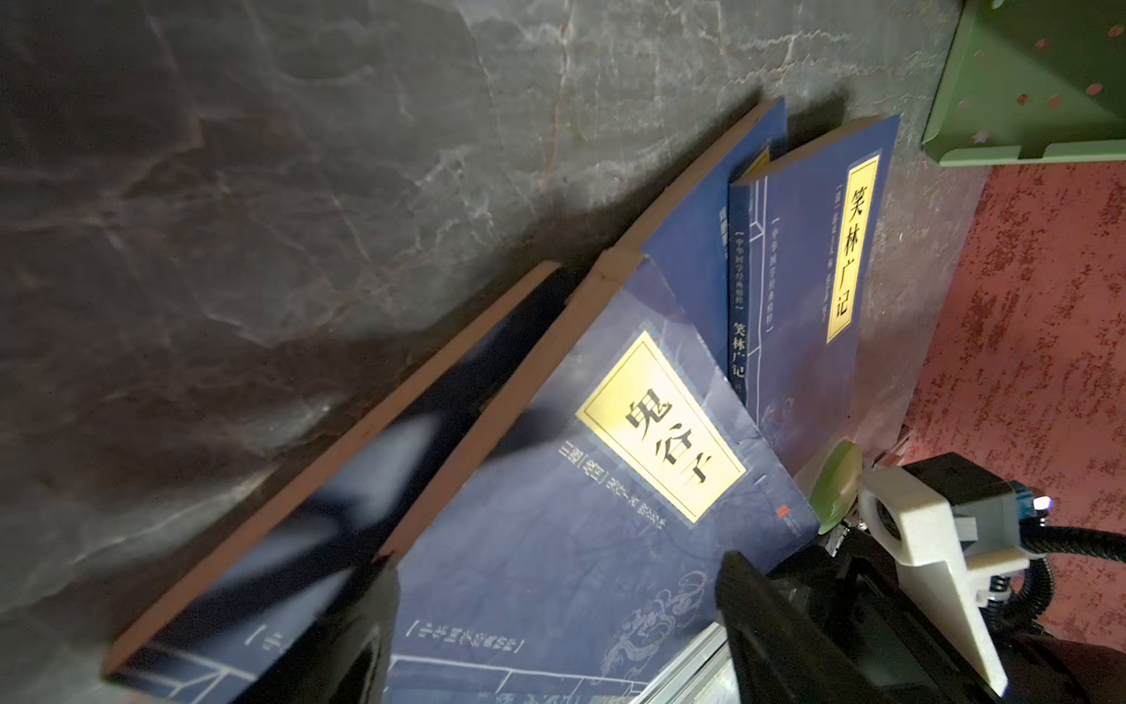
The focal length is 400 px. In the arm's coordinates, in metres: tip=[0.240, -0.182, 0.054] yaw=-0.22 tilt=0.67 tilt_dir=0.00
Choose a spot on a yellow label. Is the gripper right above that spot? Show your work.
Yellow label: pixel (643, 412)
Where the gripper would land: (512, 519)
Gap right in the picture ≈ 0.044 m
Gap up in the picture ≈ 0.020 m
Picture right, in the arm's axes = (cos(yaw), sin(yaw)) = (cos(-0.22), sin(-0.22)) = (0.976, -0.218)
Picture up, in the arm's axes = (-sin(yaw), cos(yaw)) = (0.218, 0.976)
Move = gap right · picture right + gap up · picture up = 0.044 · (0.976, -0.218) + 0.020 · (0.218, 0.976) = (0.047, 0.010) m
Goal = tip + move = (0.240, -0.182) + (0.047, 0.010) = (0.287, -0.172) m
Length of the move = √(0.047² + 0.010²) = 0.048 m
Lined up (within 0.02 m)? 0.048 ≥ 0.02, so no
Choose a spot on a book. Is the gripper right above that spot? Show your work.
Book: pixel (220, 626)
Where the gripper would land: (512, 519)
Gap right in the picture ≈ -0.065 m
Gap up in the picture ≈ -0.003 m
Picture right, in the arm's axes = (cos(yaw), sin(yaw)) = (cos(-0.22), sin(-0.22)) = (0.976, -0.218)
Picture up, in the arm's axes = (-sin(yaw), cos(yaw)) = (0.218, 0.976)
Move = gap right · picture right + gap up · picture up = -0.065 · (0.976, -0.218) + (-0.003) · (0.218, 0.976) = (-0.064, 0.011) m
Goal = tip + move = (0.240, -0.182) + (-0.064, 0.011) = (0.176, -0.171) m
Length of the move = √((-0.064)² + 0.011²) = 0.065 m
Lined up (within 0.02 m)? 0.065 ≥ 0.02, so no
